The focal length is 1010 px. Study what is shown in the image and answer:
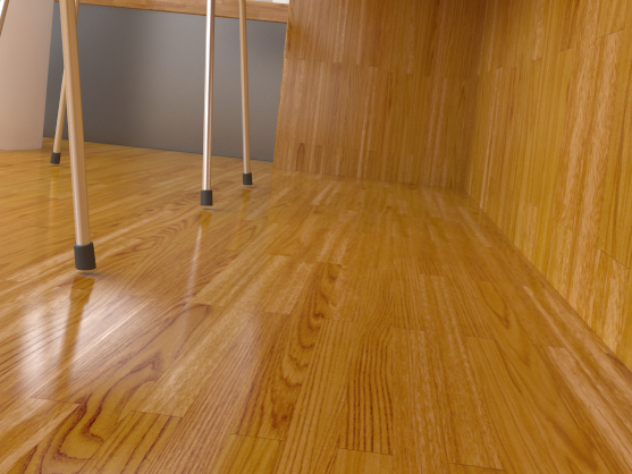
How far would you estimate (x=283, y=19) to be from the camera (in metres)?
2.57

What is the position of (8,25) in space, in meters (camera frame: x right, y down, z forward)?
(-0.64, -0.44, 2.04)

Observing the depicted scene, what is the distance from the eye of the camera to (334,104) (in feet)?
7.69

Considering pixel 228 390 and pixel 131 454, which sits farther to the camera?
pixel 228 390

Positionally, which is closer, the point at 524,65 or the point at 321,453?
the point at 321,453

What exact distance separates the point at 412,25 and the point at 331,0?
0.20 m

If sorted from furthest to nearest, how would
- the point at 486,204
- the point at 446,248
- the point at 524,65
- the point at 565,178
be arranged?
the point at 486,204, the point at 524,65, the point at 446,248, the point at 565,178

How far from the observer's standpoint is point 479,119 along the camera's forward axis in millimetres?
2126

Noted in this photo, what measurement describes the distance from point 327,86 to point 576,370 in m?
1.70

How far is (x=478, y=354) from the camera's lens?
0.72m

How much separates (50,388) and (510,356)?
335 millimetres

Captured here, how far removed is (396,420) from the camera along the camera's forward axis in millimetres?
548

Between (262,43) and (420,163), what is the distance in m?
0.56

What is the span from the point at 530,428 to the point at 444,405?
51mm

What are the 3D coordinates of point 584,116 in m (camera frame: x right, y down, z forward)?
(0.26, -0.12, 0.98)

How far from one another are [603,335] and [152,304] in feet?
1.17

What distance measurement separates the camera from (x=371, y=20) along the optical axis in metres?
2.31

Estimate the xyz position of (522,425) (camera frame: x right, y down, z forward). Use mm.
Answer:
(113, 103, 563)

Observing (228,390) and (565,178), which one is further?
(565,178)

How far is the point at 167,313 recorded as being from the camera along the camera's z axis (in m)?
0.74

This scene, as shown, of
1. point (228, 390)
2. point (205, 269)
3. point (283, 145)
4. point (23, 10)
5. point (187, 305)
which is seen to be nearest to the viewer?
point (228, 390)

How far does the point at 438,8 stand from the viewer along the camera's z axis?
2299 mm

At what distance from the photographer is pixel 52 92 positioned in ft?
8.68
